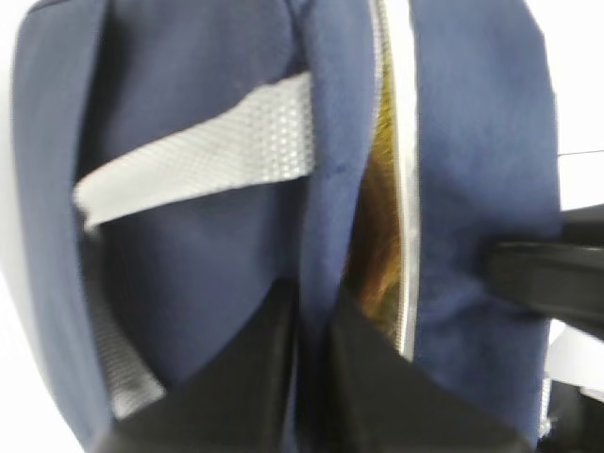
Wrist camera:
Checking: how far is pixel <335, 125> from pixel <8, 223>, in cm? No need to be exact. -> 12 cm
How much farther from the viewer is pixel <9, 195> than pixel <327, 119>, in cm? No need to be exact. -> 5 cm
How far are pixel <9, 195> and pixel <327, 119> from each other, in cm? No need to be exact. -> 11 cm
Which is farther from the spot the photo was taken from, pixel <234, 124> or pixel <8, 223>? -> Pixel <8, 223>
How far off is pixel <335, 125> from whoever took this picture, in cm? No need to be exact. -> 10 cm
